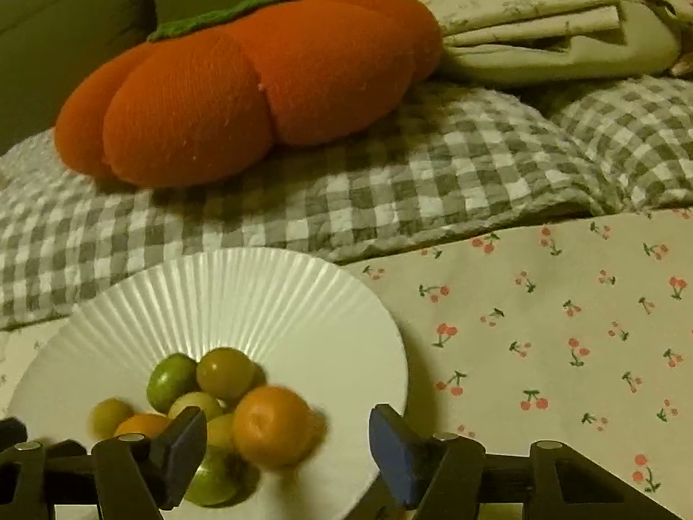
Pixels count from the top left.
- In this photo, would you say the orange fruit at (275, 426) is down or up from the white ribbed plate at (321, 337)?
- down
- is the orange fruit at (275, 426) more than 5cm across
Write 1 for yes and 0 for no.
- 0
